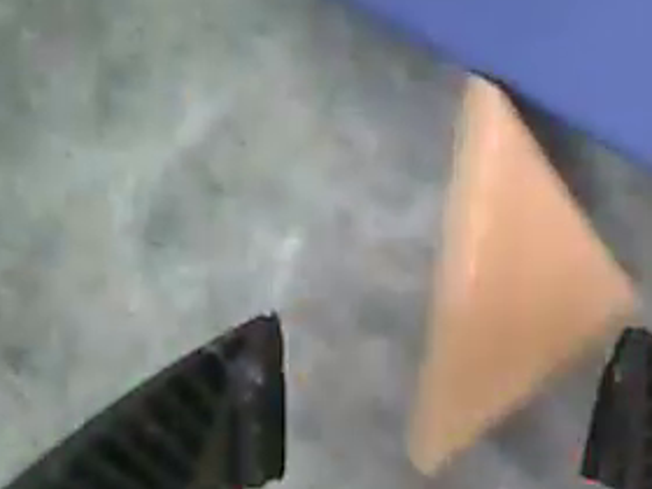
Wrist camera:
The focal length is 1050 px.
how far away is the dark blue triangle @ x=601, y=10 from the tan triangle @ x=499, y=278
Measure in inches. 1.3 inches
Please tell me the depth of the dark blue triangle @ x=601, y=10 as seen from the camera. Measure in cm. 11.6 centimetres
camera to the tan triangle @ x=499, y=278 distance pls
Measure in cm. 12.5 centimetres
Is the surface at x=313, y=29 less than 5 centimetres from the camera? No
